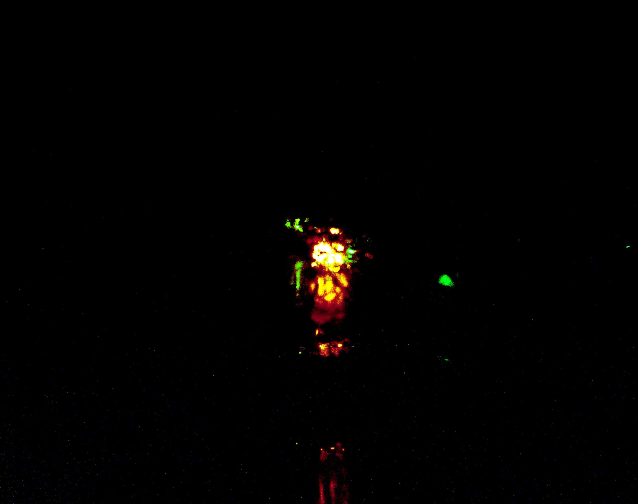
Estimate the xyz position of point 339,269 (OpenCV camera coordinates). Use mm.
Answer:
(1167, 1412, 17747)

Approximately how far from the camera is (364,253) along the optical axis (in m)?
46.3

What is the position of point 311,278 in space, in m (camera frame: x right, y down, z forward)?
(-0.65, 1.51, 12.98)

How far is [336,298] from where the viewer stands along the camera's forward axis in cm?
762

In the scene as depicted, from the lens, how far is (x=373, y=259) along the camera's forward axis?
2840 cm

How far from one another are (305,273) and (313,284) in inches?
212

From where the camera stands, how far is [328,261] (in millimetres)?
17637

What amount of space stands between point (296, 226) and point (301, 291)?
41.3 meters

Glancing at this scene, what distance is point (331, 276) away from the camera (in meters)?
17.7

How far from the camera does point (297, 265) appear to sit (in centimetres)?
4937

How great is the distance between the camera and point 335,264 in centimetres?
1763

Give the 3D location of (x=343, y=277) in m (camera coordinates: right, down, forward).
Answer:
(1.16, 1.53, 13.54)

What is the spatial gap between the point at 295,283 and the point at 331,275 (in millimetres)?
7078

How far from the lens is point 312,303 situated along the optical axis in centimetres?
709

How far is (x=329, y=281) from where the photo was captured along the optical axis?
17.6 m

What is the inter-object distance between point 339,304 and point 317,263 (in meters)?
10.7
